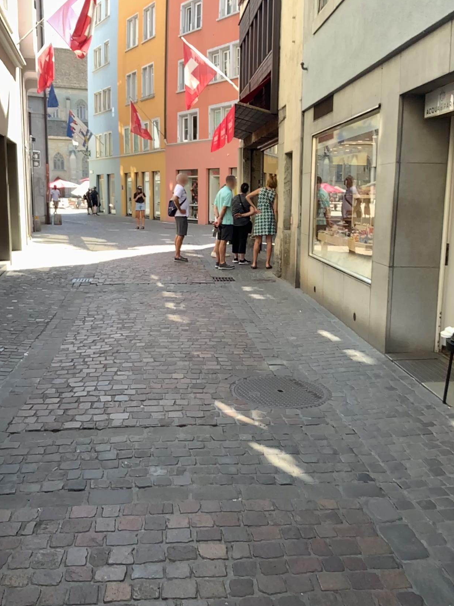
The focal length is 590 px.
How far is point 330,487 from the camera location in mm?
2916

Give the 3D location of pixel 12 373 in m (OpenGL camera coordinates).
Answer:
(-1.64, -0.54, -4.57)

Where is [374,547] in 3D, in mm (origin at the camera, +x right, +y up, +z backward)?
(597, -990, -2423)

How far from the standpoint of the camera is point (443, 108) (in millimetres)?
4367

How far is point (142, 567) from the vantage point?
88.4 inches

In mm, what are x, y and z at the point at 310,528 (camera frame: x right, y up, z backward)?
(356, -953, -2535)

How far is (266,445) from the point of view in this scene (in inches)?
133

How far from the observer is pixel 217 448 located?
10.9ft

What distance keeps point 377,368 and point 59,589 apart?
3.34 metres

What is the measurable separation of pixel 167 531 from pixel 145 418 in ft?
4.25

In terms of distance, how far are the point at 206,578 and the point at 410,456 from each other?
1.53 m

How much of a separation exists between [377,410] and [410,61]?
2.70 meters

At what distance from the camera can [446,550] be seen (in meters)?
2.42

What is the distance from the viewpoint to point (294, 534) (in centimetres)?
249

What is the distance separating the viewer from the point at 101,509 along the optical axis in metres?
2.66

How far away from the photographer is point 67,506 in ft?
8.78
